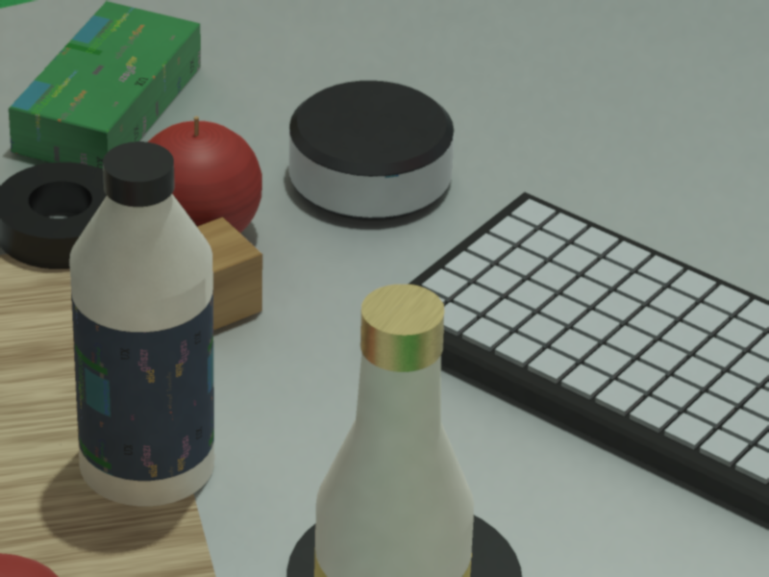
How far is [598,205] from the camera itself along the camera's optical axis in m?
1.49

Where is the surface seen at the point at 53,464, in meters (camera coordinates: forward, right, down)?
(1.315, -0.151, 0.080)

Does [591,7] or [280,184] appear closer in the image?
[280,184]

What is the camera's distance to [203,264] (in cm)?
123.9

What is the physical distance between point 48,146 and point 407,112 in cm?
18.7

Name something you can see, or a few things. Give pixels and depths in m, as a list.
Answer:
- bottle (143,337): 1.235 m
- box (105,86): 1.513 m

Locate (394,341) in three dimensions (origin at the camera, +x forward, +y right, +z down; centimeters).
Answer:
(102.8, 0.4, 1.9)

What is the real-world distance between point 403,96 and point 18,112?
0.654 ft

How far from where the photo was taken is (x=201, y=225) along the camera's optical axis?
1405mm

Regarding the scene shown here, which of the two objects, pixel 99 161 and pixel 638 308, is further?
pixel 99 161

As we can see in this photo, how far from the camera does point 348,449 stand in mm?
1071

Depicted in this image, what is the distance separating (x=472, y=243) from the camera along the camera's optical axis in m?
1.44

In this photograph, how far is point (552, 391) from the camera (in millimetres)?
1345

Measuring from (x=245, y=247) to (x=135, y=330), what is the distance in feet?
0.55

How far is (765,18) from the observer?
1.64m

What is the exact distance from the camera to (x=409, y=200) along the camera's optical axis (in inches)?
57.76

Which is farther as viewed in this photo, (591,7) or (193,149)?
(591,7)

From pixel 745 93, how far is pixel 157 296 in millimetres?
472
